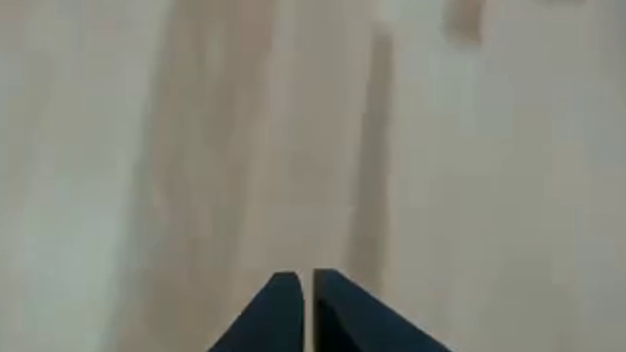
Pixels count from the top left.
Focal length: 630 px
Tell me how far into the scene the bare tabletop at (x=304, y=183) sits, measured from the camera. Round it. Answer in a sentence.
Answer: From the lens, the bare tabletop at (x=304, y=183) is about 27cm away.
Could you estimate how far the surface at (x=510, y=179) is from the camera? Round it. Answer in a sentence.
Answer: From the lens, the surface at (x=510, y=179) is about 28cm away.
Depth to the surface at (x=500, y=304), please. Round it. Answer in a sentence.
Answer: The estimated depth of the surface at (x=500, y=304) from the camera is 27cm.
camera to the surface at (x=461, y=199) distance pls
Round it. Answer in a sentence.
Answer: The z-distance from the camera to the surface at (x=461, y=199) is 27cm.
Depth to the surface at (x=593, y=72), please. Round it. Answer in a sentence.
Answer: From where the picture was taken, the surface at (x=593, y=72) is about 29cm away.
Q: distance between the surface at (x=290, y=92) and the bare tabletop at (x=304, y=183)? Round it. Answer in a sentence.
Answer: The segment joining the surface at (x=290, y=92) and the bare tabletop at (x=304, y=183) has a length of 4cm.
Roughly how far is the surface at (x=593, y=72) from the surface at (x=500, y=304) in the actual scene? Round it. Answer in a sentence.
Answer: The distance separating the surface at (x=593, y=72) and the surface at (x=500, y=304) is roughly 11cm.
